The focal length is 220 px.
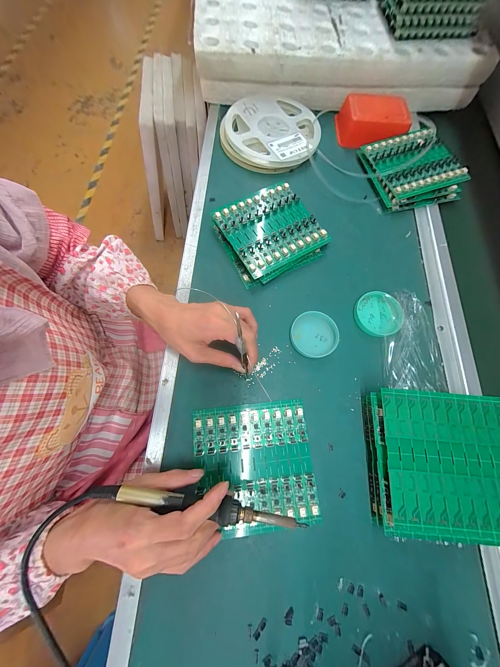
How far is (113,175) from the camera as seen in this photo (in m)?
1.510

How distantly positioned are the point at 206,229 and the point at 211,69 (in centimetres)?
30.7

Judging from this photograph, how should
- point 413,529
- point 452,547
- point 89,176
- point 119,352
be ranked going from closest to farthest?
point 413,529 → point 452,547 → point 119,352 → point 89,176

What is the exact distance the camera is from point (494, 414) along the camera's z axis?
0.249 metres

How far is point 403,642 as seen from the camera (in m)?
0.221

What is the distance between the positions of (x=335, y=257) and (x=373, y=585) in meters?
0.411

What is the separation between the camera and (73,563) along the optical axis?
208 millimetres

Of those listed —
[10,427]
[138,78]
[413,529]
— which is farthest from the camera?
[138,78]

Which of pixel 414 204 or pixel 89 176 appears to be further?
pixel 89 176

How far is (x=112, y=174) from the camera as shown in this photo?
1.507 metres

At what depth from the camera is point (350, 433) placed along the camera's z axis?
10.88 inches

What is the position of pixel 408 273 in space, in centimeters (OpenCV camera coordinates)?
(25.2, -9.5, 35.0)

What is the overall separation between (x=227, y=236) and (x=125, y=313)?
18.2 centimetres

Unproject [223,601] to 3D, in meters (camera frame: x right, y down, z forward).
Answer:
(-0.027, 0.275, 0.225)

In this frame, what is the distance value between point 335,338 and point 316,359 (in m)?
0.041

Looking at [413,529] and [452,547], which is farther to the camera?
[452,547]

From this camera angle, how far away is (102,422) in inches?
12.93

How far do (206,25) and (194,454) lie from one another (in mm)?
720

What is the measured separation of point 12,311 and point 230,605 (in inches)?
13.35

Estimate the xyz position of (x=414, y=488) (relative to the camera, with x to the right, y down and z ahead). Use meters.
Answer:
(0.170, 0.160, 0.226)

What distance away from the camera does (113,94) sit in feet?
5.217

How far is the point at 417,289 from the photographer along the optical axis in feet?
1.114

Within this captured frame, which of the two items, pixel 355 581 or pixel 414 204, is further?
pixel 414 204
